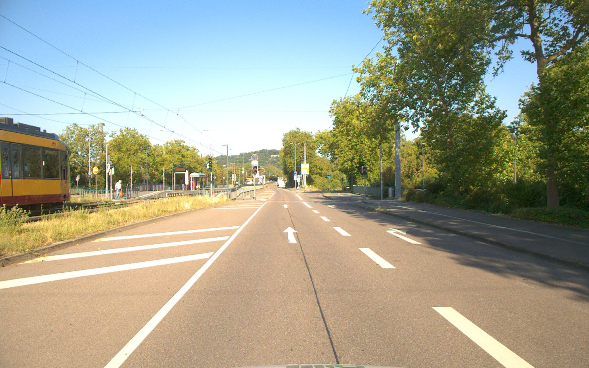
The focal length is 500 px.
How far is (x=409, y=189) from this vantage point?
3730 centimetres

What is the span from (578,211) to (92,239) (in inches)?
596

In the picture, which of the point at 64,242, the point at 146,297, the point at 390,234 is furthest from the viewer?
the point at 390,234

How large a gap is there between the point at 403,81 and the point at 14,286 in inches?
938

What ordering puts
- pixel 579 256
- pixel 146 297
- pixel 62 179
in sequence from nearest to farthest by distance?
pixel 146 297 → pixel 579 256 → pixel 62 179

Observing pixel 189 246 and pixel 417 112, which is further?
pixel 417 112

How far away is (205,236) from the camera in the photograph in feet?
45.7

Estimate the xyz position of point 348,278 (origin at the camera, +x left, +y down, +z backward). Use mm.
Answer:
(-801, 1514, -8052)

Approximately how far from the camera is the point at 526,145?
33463 millimetres

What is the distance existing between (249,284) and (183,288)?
996 millimetres

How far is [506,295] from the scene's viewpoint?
6.94 meters

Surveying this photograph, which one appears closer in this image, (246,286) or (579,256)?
(246,286)

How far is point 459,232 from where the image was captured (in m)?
15.9

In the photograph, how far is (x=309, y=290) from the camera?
712 cm

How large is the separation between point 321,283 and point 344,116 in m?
71.1

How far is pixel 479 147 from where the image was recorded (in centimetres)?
2712

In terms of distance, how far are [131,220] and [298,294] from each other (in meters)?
11.3

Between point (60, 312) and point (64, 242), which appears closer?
point (60, 312)

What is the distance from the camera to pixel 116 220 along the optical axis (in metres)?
16.0

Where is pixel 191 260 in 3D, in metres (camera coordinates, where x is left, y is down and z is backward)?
(2.11, 1.49, -9.72)

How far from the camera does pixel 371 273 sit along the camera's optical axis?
857 cm

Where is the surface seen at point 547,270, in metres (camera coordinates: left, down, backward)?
(-4.48, 1.55, -8.95)

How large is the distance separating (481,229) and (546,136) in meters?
5.51
